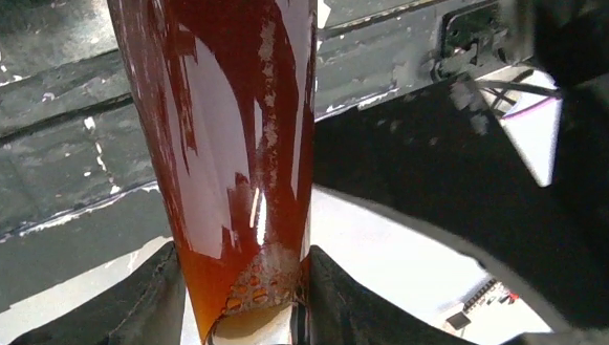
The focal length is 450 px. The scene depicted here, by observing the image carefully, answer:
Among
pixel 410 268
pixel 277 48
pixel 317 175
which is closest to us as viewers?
pixel 277 48

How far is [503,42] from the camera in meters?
0.449

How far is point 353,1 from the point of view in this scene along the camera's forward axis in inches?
13.77

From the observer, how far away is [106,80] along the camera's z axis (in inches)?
10.89

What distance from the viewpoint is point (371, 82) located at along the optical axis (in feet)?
1.302

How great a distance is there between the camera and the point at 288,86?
123 millimetres

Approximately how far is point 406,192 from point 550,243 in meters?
0.040

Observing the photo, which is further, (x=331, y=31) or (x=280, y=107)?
(x=331, y=31)

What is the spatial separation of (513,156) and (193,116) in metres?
0.094

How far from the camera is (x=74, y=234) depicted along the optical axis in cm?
30.8

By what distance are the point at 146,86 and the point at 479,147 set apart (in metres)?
0.101

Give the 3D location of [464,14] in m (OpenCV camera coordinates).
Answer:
(0.135, -0.135, 0.412)

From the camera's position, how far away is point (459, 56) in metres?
0.430

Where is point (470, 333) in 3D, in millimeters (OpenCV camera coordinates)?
(280, 277, 795)

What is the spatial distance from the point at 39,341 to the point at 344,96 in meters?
0.345

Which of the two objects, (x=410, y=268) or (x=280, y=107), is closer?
(x=280, y=107)

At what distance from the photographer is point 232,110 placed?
0.389 feet

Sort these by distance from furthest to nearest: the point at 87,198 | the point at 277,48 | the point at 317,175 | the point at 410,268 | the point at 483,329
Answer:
the point at 483,329, the point at 410,268, the point at 87,198, the point at 317,175, the point at 277,48

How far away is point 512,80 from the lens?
491 millimetres

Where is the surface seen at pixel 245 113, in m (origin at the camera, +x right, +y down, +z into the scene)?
(-0.016, -0.015, 0.119)

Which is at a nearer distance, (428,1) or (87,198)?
(87,198)

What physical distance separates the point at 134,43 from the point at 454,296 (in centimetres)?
69.1

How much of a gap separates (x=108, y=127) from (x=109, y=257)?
108 millimetres
